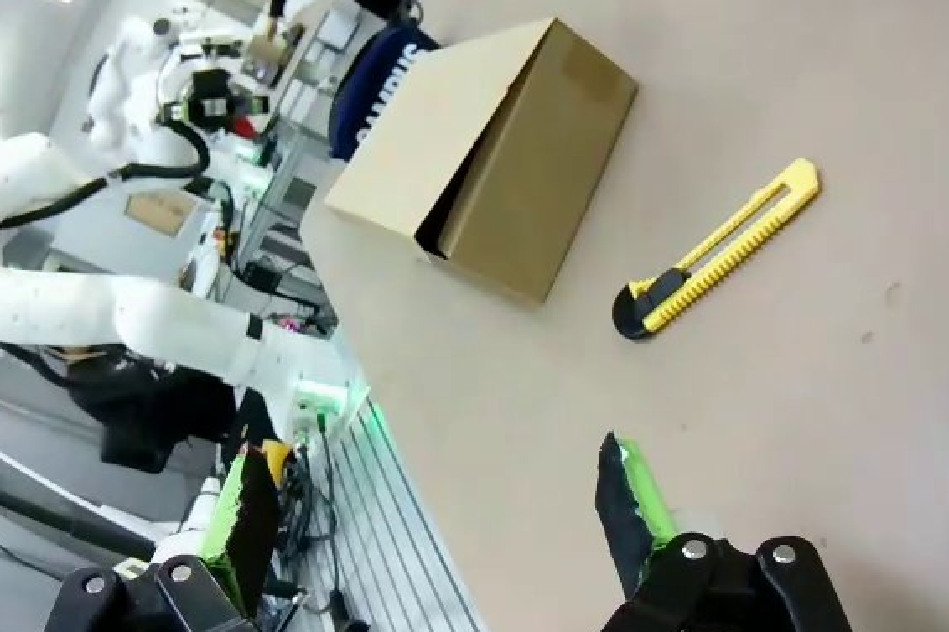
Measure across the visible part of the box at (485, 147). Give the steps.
True size ≈ 18.5 cm
Edges: (431, 258), (548, 20)
Size in pixels = √((548 - 431)² + (258 - 20)²) = 265 px
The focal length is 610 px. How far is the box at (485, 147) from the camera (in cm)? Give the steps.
Distance from the camera = focal length · true size / size in pixels = 610 · 18.5 / 265 = 42.6 cm
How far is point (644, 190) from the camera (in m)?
0.381
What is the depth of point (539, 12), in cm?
61.0
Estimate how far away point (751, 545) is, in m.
0.229
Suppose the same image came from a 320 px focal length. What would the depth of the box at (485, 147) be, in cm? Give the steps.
Distance from the camera = focal length · true size / size in pixels = 320 · 18.5 / 265 = 22.3 cm
